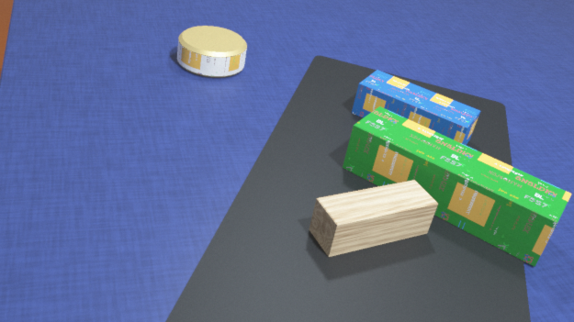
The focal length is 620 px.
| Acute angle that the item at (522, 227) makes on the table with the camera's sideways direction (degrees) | 35° |
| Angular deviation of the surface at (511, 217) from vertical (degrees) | 0° |
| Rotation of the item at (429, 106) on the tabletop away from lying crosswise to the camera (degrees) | 31° |
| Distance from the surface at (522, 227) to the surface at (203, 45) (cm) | 41.5 cm |
